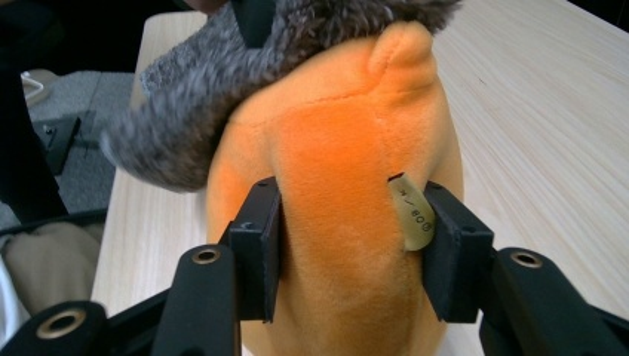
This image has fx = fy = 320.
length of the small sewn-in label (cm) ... 2
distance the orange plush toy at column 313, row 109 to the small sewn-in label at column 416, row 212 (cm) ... 4
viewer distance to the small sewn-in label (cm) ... 8
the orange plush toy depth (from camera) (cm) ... 10
